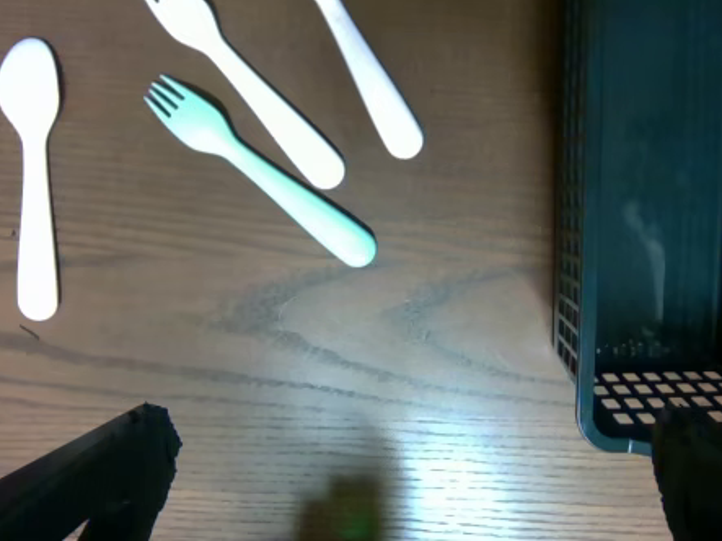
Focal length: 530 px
- How far ahead of your fingertips is the white spoon at [30, 83], counting only the way the gripper faces? Roughly is fine.
- Roughly 9 inches ahead of the tips.
- What forward distance along the approach axis separates the fingertips from the white fork at [181, 10]? Roughly is fine.
- 10 inches.
- pointing at the white spoon at [30, 83]: required horizontal and vertical move
Roughly is fine.
- Translate 8 inches left and 1 inch up.
- How long is a straight line from the fingertips to the white handle at [303, 144]? Roughly is fine.
- 9 inches from the fingertips.
- sideways + vertical offset from gripper axis to the white fork at [181, 10]
Roughly is fine.
- Just 5 inches left and 2 inches up.
